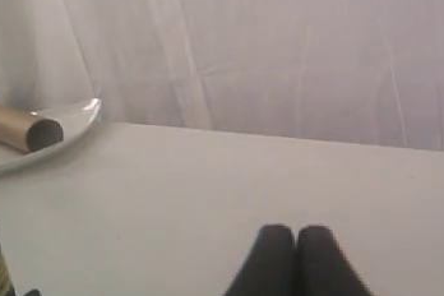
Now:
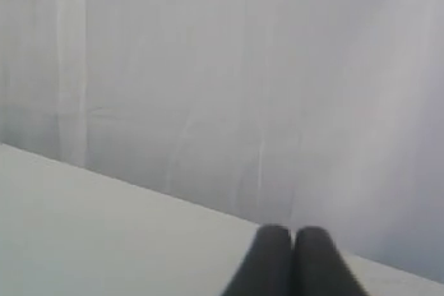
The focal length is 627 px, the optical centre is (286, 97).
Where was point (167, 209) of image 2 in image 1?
[303, 154]
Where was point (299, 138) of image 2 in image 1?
[434, 37]
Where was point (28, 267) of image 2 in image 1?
[167, 236]
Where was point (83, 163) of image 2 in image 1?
[208, 126]
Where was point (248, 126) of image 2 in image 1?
[371, 40]
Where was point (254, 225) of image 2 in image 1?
[403, 151]
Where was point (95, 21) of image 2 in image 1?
out of view
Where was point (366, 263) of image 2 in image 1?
out of view
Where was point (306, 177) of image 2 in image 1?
out of view
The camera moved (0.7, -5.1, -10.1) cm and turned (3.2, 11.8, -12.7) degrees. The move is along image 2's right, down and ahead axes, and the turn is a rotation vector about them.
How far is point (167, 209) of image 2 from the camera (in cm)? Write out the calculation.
In image 1: (303, 154)
Lens distortion: small
Corrected for the turn = (303, 154) rotated by (-3.2, -11.8, 12.7) degrees = (156, 179)
Disparity in y = 179 − 209 = -30 px
Pixels from centre = 179 − 97 = 82 px
Depth = (focal length × move down − pixels from centre × move ahead) ÷ disparity = (627 × (-5.1) − 82 × (-10.1)) ÷ (-30) = (-3197.7 − (-828.2)) ÷ (-30) = -2369.5 ÷ (-30) = 79.0 cm
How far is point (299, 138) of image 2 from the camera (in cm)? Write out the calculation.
In image 1: (434, 37)
Lens distortion: small
Corrected for the turn = (434, 37) rotated by (-3.2, -11.8, 12.7) degrees = (308, 92)
Disparity in y = 92 − 138 = -46 px
Pixels from centre = 92 − 97 = -5 px
Depth = (focal length × move down − pixels from centre × move ahead) ÷ disparity = (627 × (-5.1) − (-5) × (-10.1)) ÷ (-46) = (-3197.7 − 50.5) ÷ (-46) = -3248.2 ÷ (-46) = 70.6 cm
